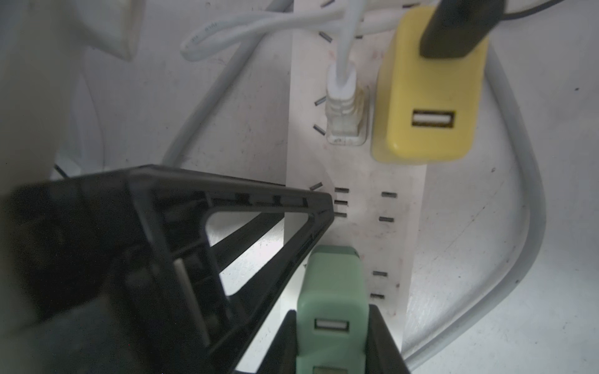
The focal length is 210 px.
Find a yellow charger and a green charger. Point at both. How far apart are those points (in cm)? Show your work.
Yellow charger: at (427, 90), depth: about 6.2 cm
Green charger: at (333, 299), depth: about 7.1 cm
Offset in the image plane: about 6.7 cm
Depth offset = 7.1 - 6.2 = 0.9 cm
Straight-line distance = sqrt(offset in the image plane^2 + depth offset^2) = sqrt(6.7^2 + 0.9^2) = 6.8 cm
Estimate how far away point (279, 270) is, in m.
0.086
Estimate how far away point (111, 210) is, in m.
0.047
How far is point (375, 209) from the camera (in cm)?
10.4
